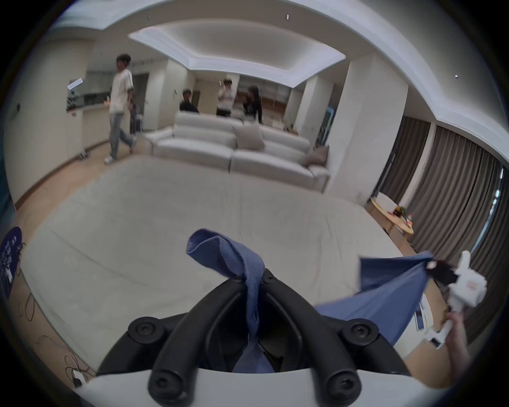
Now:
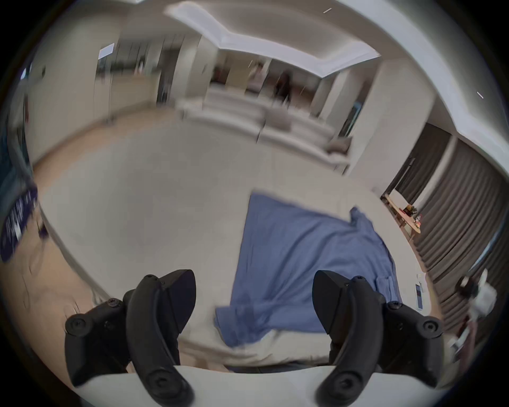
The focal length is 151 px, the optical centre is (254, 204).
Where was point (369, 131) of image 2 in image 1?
[346, 137]
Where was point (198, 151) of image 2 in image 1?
[155, 198]
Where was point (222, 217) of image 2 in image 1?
[176, 293]
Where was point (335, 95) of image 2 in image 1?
[306, 104]
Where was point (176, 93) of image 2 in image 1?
[148, 120]
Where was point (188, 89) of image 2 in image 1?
[160, 115]
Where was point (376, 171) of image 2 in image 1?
[358, 177]
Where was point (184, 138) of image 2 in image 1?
[142, 181]
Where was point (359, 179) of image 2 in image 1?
[341, 189]
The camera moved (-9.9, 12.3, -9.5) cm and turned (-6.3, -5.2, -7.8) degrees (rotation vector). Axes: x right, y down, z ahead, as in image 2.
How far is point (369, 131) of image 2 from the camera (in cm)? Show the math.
In image 1: (346, 137)
Lens distortion: too large to triangulate
Estimated depth ≈ 146.1 cm
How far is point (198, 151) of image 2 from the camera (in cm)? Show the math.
In image 1: (155, 198)
Lens distortion: too large to triangulate
Estimated depth ≈ 72.7 cm
